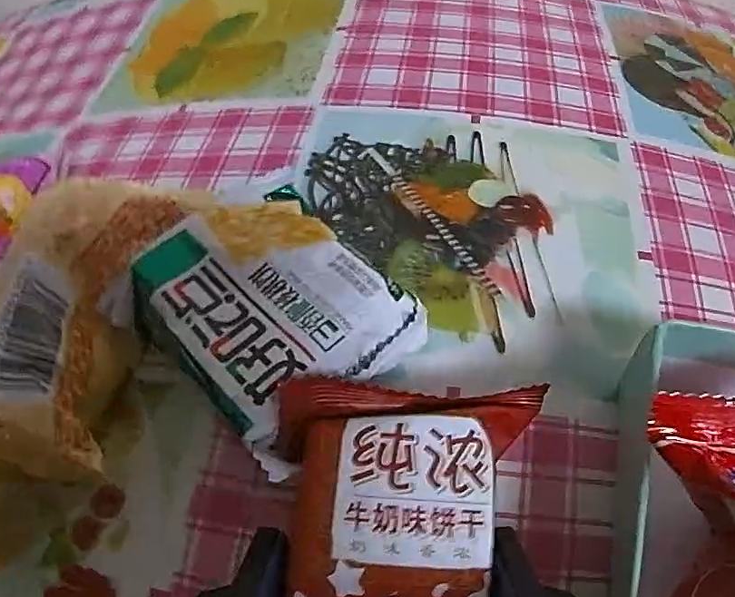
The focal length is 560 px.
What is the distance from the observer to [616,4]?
0.857 ft

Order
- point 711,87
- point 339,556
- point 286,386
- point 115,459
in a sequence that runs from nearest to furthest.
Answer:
1. point 339,556
2. point 286,386
3. point 115,459
4. point 711,87

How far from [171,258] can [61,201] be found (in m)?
0.040

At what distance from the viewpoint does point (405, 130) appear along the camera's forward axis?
0.205 m

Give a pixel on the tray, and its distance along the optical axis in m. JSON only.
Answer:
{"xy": [637, 484], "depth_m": 0.097}

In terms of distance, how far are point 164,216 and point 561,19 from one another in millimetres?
221

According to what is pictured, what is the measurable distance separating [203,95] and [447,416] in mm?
189

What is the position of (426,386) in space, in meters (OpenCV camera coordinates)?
(0.015, 0.023, 0.144)

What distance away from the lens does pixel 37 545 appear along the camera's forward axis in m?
0.122

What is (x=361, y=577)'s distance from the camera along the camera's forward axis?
0.301ft

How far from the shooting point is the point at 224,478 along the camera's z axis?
0.132m

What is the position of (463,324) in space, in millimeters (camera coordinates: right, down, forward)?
(27, 7, 155)

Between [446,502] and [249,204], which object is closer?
[446,502]

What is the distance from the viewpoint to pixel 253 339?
12.4 cm

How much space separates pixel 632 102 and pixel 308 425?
0.198 metres

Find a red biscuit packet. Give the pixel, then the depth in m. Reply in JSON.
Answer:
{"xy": [396, 565], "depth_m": 0.093}

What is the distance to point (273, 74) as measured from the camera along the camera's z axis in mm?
234

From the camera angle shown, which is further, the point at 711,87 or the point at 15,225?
the point at 711,87

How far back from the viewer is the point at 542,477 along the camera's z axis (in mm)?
127
